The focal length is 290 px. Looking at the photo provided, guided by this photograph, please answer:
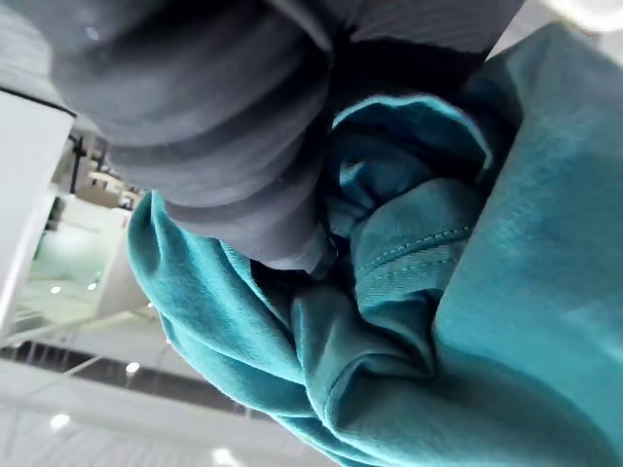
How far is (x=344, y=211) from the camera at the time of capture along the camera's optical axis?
88 millimetres

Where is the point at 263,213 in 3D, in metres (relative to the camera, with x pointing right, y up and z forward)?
(-0.010, 0.007, 0.068)

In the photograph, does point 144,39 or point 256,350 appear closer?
point 144,39

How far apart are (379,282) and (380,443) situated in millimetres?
38

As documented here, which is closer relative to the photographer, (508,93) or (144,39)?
(144,39)

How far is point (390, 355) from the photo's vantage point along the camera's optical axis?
74mm

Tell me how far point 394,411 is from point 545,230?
5.2 cm

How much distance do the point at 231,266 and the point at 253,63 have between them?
0.181ft

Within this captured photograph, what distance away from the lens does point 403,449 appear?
2.69 inches

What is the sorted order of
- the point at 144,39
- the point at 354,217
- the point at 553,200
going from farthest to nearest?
the point at 354,217, the point at 553,200, the point at 144,39

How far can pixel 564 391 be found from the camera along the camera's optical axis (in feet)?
0.204

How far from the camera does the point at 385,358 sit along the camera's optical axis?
7.4 centimetres

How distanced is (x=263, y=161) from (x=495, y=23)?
66 mm

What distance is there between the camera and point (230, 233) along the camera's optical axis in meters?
0.070

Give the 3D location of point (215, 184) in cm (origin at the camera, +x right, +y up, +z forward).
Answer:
(-1.8, 1.2, 6.1)

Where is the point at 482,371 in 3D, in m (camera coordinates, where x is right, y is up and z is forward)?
(0.041, -0.030, 0.069)

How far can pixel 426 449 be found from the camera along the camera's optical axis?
0.067m

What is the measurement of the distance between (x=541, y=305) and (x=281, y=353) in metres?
0.067

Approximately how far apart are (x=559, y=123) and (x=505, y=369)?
0.178ft

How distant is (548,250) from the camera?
62mm

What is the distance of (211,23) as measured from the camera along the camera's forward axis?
4.2 centimetres

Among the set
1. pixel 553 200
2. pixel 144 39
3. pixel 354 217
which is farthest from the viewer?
pixel 354 217

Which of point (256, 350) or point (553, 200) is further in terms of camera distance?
point (256, 350)
